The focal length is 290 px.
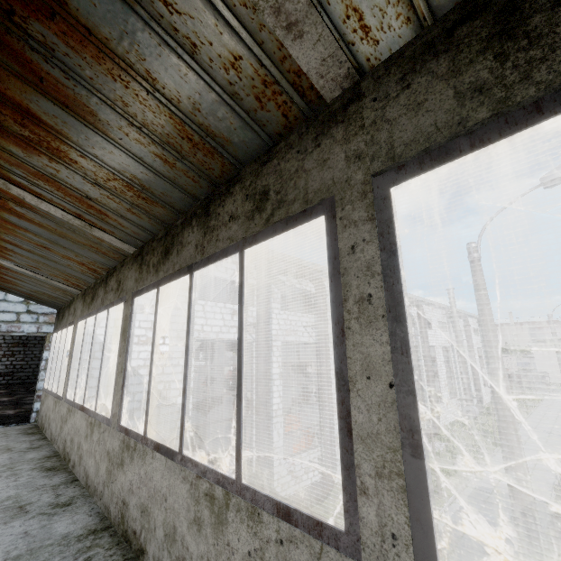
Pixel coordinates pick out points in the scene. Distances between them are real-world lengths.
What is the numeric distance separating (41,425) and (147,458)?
21.0ft

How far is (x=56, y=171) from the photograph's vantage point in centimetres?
263

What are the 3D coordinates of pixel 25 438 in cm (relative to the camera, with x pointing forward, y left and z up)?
(594, 525, -326)

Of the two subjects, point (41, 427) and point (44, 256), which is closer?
point (44, 256)

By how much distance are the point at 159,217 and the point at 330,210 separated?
7.02 ft

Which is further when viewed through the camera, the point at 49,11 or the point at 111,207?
the point at 111,207

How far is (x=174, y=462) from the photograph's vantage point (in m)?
2.15

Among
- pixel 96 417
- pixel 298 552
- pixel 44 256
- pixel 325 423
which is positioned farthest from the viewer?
pixel 325 423

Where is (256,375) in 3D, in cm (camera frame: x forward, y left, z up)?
(1132, 93, -373)

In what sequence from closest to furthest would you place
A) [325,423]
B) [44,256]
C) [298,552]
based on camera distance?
[298,552] → [44,256] → [325,423]

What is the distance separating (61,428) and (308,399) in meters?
31.5

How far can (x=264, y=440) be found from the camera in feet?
34.9

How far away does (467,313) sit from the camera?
37383 millimetres

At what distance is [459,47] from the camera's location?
44.1 inches

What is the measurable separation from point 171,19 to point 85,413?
15.8 ft

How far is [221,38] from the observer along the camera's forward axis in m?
1.44

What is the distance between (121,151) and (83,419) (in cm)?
394

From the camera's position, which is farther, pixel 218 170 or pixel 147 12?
pixel 218 170

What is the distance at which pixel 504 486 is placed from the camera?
13859mm

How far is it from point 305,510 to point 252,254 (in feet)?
41.5

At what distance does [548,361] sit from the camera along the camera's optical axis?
54.9 m

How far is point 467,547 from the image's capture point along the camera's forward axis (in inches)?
376

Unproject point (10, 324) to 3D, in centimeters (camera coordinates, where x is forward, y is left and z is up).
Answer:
(738, 692, -112)
